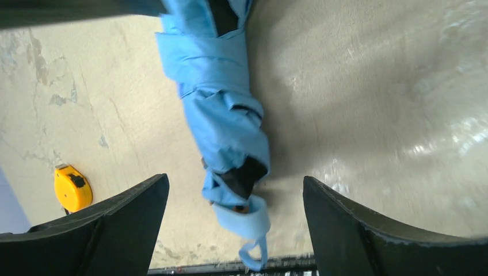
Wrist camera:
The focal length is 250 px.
### with the small orange tape measure near (72, 188) as reference, is the umbrella near (221, 115) up or down in the image
up

### If the umbrella near (221, 115) were picked up and set down at the small orange tape measure near (72, 188), which way would it have moved across the image: left or right?
left

### To reach the umbrella near (221, 115), which is stationary, would the small orange tape measure near (72, 188) move closer to the camera or farther from the camera?
closer

